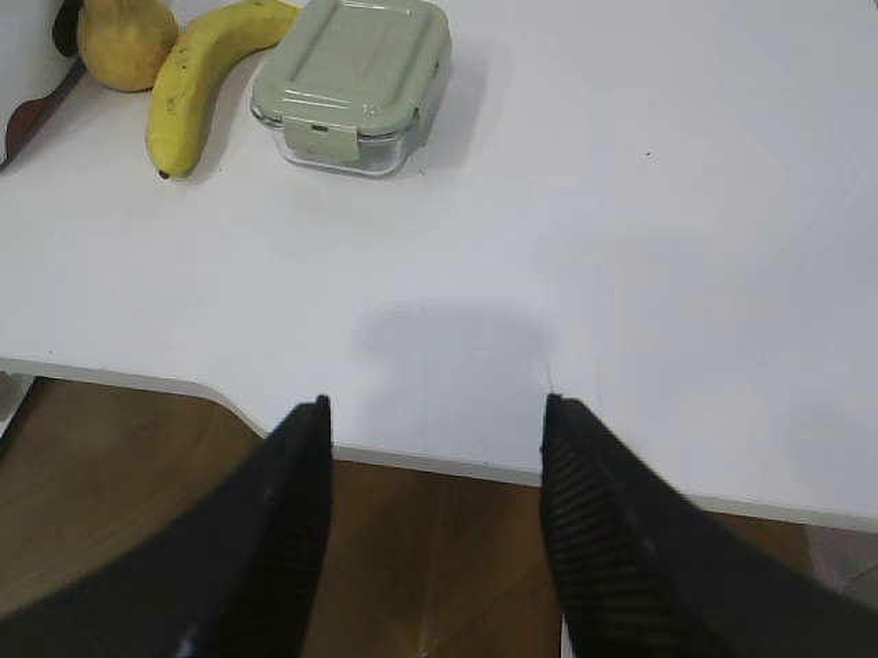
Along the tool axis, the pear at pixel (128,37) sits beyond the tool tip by 391 millimeters.
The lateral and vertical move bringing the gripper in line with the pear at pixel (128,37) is 197 millimeters to the left and 48 millimeters up.
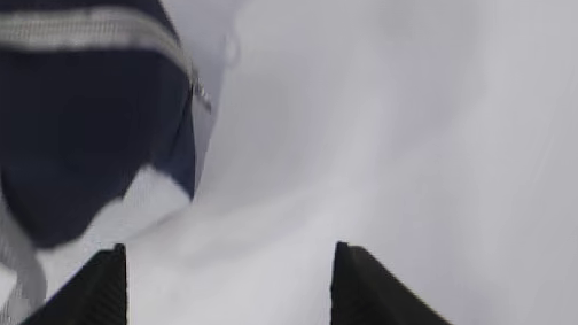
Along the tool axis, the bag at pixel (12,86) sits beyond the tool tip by 67 millimeters.
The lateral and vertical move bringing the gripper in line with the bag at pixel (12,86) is 63 millimeters to the left and 25 millimeters up.
